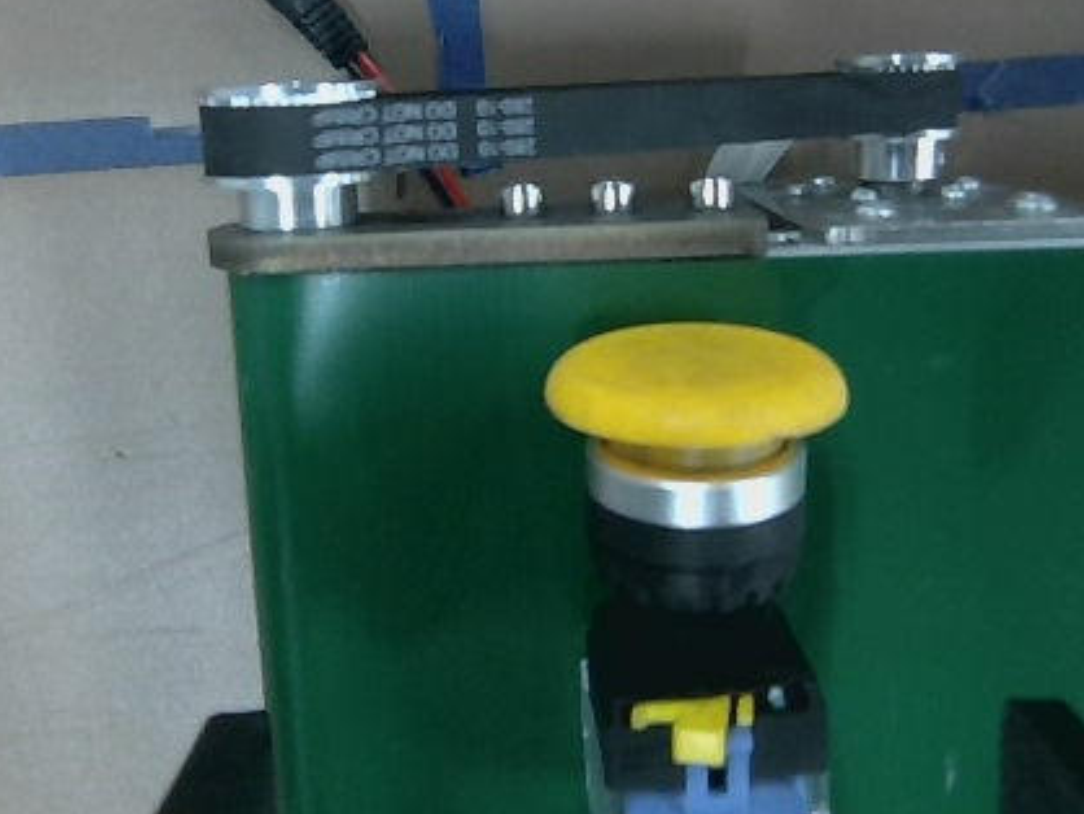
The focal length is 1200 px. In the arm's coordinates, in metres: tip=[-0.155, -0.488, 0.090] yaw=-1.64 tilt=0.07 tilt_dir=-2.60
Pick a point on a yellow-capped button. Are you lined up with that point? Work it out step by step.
Yellow-capped button: pixel (649, 387)
Spot straight below the gripper: (627, 733)
Error right in the image ≈ 0.005 m
Error up in the image ≈ 0.044 m
Image right, in the arm's axes = (cos(yaw), sin(yaw)) = (cos(-1.64), sin(-1.64)) = (-0.069, -0.998)
Image up, in the arm's axes = (-sin(yaw), cos(yaw)) = (0.998, -0.069)
Move = error right · image right + error up · image up = 0.005 · (-0.069, -0.998) + 0.044 · (0.998, -0.069) = (0.044, -0.008) m
Goal = tip + move = (-0.155, -0.488) + (0.044, -0.008) = (-0.111, -0.496) m
Distance to move = √(0.044² + (-0.008)²) = 0.045 m
Lined up (within 0.02 m)? 0.045 ≥ 0.02, so no
